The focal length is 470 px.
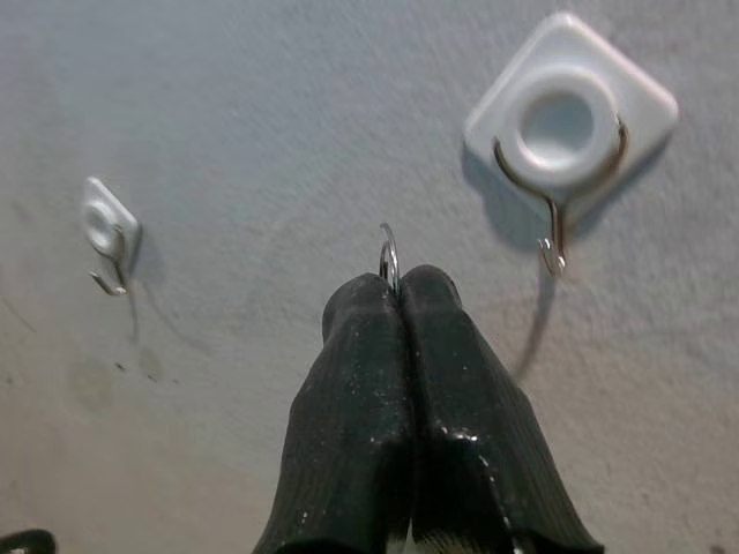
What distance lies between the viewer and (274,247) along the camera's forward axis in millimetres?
195

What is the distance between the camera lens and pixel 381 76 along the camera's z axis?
0.146 m

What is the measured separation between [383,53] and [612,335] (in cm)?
10.8

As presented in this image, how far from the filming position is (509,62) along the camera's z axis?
0.408ft

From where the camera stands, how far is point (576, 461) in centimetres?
15.2

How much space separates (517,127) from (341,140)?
0.063m

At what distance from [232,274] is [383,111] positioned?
0.106 m

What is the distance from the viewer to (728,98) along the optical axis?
0.339ft

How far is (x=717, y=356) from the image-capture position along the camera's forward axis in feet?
0.395

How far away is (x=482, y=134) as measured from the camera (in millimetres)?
131

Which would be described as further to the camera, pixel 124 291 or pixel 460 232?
pixel 124 291

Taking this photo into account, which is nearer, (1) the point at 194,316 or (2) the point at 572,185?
(2) the point at 572,185

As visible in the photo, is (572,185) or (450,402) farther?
(572,185)

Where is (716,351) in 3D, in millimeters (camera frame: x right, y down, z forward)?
(91, 20, 120)

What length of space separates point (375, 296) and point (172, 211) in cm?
17.0

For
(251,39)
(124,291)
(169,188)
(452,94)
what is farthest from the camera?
(124,291)

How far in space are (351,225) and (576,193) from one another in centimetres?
7.8

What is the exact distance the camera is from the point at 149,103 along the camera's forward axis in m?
0.203

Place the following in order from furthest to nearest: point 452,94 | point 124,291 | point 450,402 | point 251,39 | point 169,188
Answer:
point 124,291 → point 169,188 → point 251,39 → point 452,94 → point 450,402

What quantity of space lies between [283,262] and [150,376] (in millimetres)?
148

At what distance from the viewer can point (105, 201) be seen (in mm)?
243

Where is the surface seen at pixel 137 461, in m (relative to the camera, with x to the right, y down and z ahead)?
(-0.167, 0.134, 0.336)

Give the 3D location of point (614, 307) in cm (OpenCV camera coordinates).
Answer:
(7.0, 0.9, 13.1)
